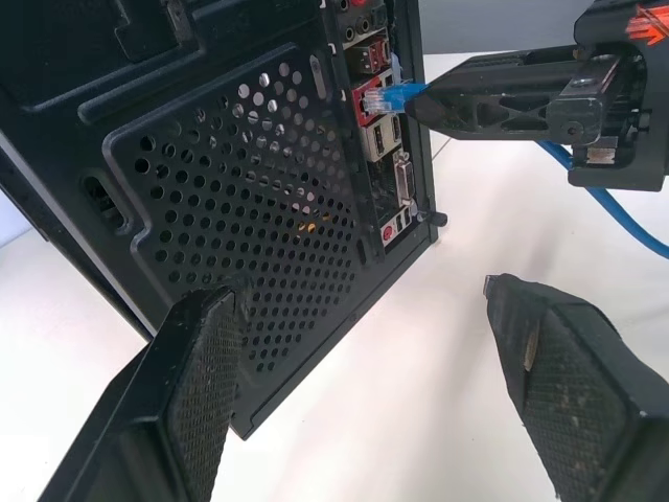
Please tell me whether the tower at (208, 156) or the surface at (408, 311) is farther from the camera.
Answer:
The surface at (408, 311)
What's the distance to the surface at (637, 54) from the camera position?
Answer:
4.9 inches
Which is at less depth: the surface at (514, 321) or the surface at (259, 424)?
Answer:
The surface at (514, 321)
Okay, the surface at (235, 322) versus the surface at (432, 379): which one's closer to the camera?
Answer:
The surface at (235, 322)
how far is the tower at (208, 156) from the surface at (637, 54) in real life
Answer:
5.7 inches
